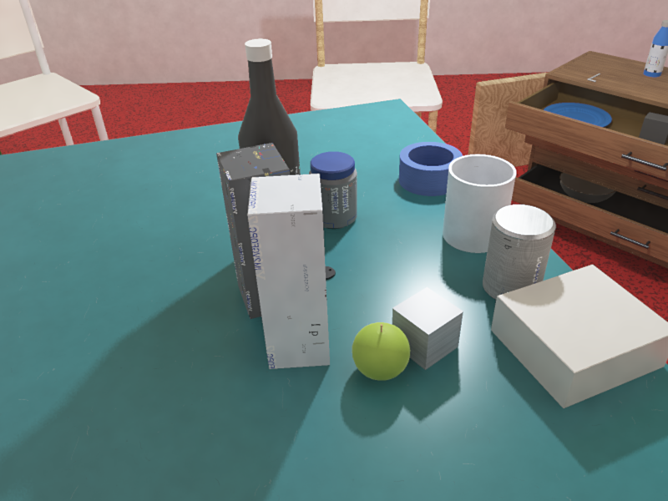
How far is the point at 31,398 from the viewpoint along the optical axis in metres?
0.647

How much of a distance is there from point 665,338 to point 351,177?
45.0cm

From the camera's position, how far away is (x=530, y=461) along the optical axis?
56.6cm

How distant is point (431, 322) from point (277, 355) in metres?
0.176

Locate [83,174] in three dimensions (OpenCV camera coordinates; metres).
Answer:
(-0.457, -0.138, 1.063)

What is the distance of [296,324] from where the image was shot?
0.632m

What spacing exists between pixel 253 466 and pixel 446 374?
0.234 meters

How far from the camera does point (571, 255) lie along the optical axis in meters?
1.987

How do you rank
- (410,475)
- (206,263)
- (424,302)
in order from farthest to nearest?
(206,263) > (424,302) > (410,475)

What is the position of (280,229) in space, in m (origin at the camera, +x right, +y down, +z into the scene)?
(-0.051, -0.020, 0.557)

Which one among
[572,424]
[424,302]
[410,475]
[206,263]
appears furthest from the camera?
[206,263]

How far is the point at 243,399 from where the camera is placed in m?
0.637

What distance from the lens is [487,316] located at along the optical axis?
732 mm

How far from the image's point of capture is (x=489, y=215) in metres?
0.801

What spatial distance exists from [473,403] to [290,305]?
22.3cm

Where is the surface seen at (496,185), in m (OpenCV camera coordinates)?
(0.215, -0.086, 0.773)

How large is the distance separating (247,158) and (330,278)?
220 millimetres

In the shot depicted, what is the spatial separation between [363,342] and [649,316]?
1.041ft

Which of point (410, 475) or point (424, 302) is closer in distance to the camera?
point (410, 475)

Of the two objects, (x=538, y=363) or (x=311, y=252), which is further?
(x=538, y=363)

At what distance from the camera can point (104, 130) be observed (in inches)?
82.92

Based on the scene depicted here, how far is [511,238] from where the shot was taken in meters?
0.687
